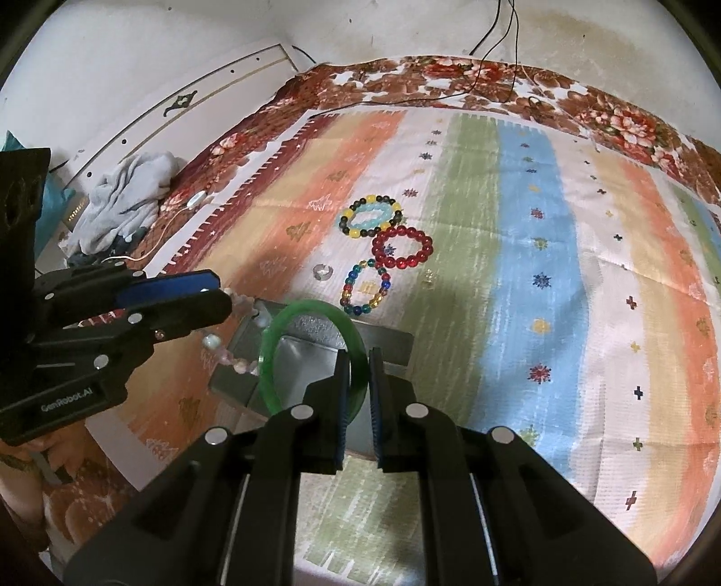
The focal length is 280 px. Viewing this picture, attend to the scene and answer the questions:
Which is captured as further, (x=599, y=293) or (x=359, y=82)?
(x=359, y=82)

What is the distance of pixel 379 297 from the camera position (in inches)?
11.60

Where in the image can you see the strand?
[234,334]

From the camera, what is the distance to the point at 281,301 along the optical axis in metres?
0.307

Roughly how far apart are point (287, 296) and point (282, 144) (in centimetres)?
46.3

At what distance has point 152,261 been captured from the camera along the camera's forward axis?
0.401m

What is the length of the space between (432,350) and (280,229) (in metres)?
0.275

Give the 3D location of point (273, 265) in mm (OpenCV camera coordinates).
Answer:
(-113, -34, 345)

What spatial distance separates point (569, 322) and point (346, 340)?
9.79 inches

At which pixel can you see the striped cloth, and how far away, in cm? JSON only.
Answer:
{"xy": [518, 225], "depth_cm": 31.7}

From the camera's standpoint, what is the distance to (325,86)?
0.773m

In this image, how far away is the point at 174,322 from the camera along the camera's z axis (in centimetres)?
9.9

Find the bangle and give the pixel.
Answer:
(311,311)

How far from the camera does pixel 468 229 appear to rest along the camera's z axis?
1.080 ft

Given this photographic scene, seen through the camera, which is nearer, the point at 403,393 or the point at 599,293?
the point at 403,393

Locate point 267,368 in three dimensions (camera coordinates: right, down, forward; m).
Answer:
(-0.045, 0.037, 0.125)

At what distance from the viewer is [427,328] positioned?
0.265 meters

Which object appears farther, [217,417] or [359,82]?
[359,82]

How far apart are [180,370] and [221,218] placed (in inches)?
11.35

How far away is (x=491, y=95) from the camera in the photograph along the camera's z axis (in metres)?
0.582
